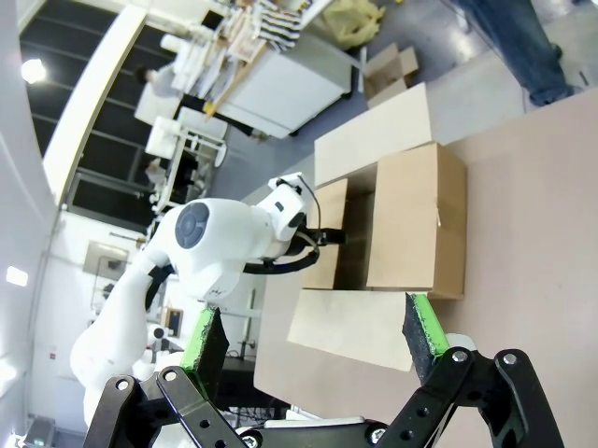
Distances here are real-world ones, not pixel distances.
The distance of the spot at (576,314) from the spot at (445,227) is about 25.3 centimetres.
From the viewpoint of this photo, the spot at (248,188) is 372.7 centimetres away.
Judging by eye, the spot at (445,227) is 51.0 centimetres from the camera.
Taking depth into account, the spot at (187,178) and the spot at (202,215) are 478.2 centimetres apart.
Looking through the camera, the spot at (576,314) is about 35.0 centimetres away.
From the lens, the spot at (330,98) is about 263.7 centimetres away.
